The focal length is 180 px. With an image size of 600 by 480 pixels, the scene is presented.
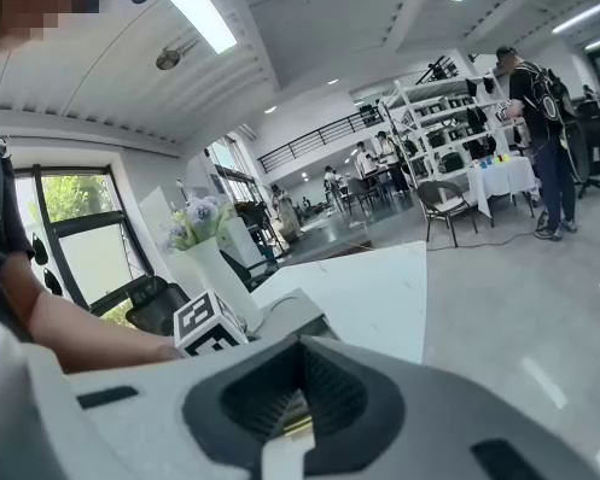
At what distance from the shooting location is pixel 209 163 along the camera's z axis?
3.68 m

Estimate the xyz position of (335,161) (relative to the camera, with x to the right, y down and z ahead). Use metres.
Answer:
(0.814, -1.871, 4.088)

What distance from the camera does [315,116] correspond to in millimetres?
3720

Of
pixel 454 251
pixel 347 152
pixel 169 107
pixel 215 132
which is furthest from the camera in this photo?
pixel 347 152

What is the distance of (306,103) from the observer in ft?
11.98

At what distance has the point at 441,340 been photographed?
83.4 centimetres

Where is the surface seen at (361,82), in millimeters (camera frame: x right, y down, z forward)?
(1378, -3642, 3350)

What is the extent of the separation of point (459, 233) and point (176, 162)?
165.70 inches

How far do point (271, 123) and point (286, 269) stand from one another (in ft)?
13.62

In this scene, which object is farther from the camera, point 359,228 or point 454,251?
point 359,228

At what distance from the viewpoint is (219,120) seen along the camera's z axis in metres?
2.47

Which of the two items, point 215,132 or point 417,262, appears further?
point 215,132

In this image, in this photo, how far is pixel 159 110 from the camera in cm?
169.9

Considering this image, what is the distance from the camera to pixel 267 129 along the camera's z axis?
12.883ft

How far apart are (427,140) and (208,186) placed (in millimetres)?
3696

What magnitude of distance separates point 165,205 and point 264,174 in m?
2.92

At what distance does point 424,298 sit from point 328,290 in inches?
11.41

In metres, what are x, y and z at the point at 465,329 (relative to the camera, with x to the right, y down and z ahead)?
(0.996, 0.535, 0.793)

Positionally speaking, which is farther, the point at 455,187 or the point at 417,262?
the point at 455,187

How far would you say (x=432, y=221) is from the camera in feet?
8.05

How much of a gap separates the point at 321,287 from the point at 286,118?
438.6 centimetres

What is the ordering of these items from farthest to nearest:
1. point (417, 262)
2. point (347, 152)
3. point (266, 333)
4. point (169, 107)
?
1. point (347, 152)
2. point (169, 107)
3. point (417, 262)
4. point (266, 333)

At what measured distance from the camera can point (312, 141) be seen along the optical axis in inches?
152.95
